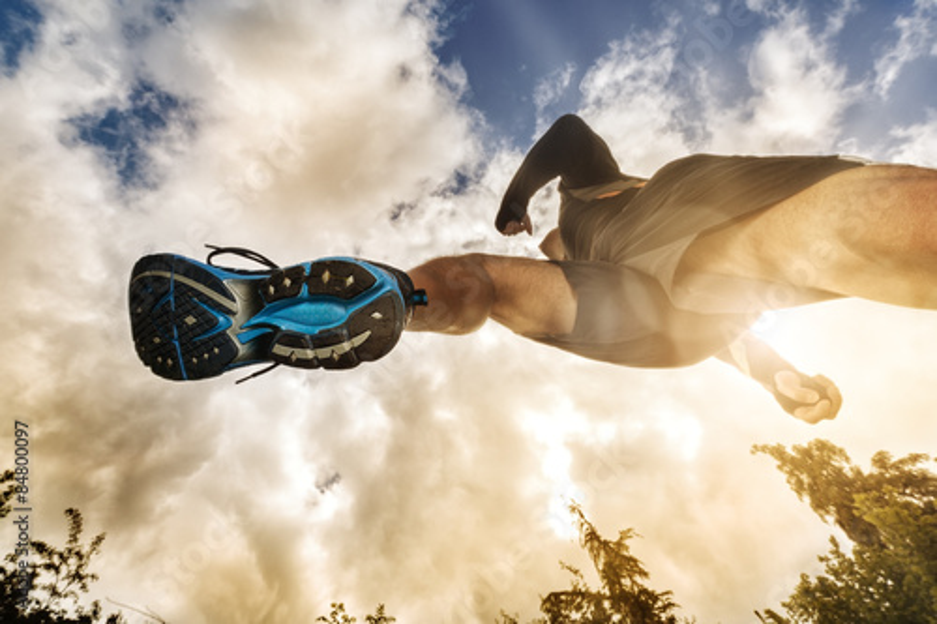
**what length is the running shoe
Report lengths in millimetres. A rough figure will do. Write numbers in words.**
two hundred ninety millimetres

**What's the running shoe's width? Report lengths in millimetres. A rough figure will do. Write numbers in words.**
one hundred fifteen millimetres

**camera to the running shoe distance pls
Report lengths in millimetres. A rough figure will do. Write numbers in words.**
four hundred fifty-five millimetres

